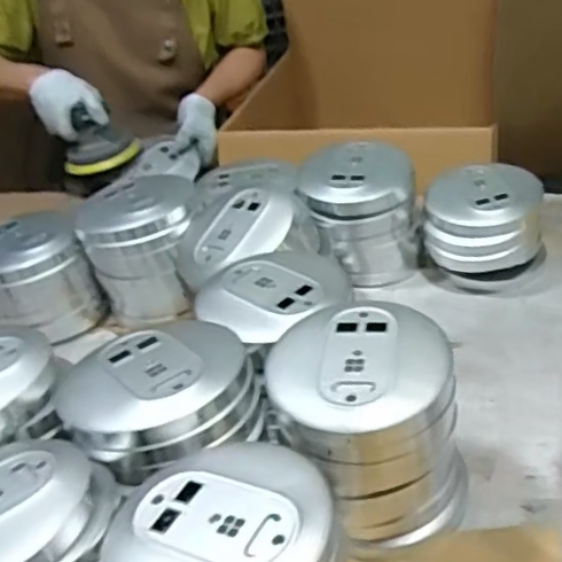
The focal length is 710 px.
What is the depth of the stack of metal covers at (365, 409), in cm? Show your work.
Opposite edges: (365, 301), (365, 543)
Physical span ≈ 19.1 cm
Span in pixels = 543 − 301 = 242 px
Depth = focal length × physical span ÷ span in pixels = 710 × 19.1 ÷ 242 = 56.0 cm
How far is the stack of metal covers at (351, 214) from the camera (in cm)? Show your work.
Opposite edges: (359, 140), (359, 287)
Physical span ≈ 18.1 cm
Span in pixels = 287 − 140 = 147 px
Depth = focal length × physical span ÷ span in pixels = 710 × 18.1 ÷ 147 = 87.4 cm
